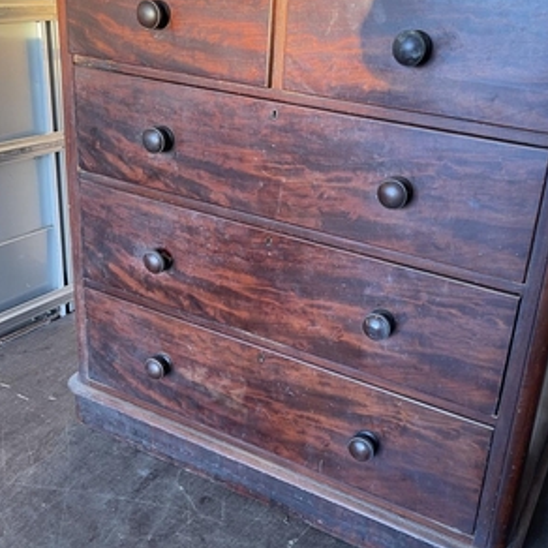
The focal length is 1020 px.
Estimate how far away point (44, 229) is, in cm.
304.6
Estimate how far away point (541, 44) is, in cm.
171.4
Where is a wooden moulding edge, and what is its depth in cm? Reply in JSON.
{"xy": [314, 498], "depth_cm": 220.0}
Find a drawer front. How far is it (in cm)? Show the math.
Location: (319, 171)
Opposite edges: (76, 115), (533, 216)
Size in pixels = sqrt((533 - 76)**2 + (216 - 115)**2) = 468 px
Real size ~ 89.2 cm
Distance = focal length * real size / size in pixels = 1020 * 89.2 / 468 = 194.4 cm
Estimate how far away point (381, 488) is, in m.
2.115
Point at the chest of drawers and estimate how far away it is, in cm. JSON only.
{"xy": [340, 207], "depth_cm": 195.2}
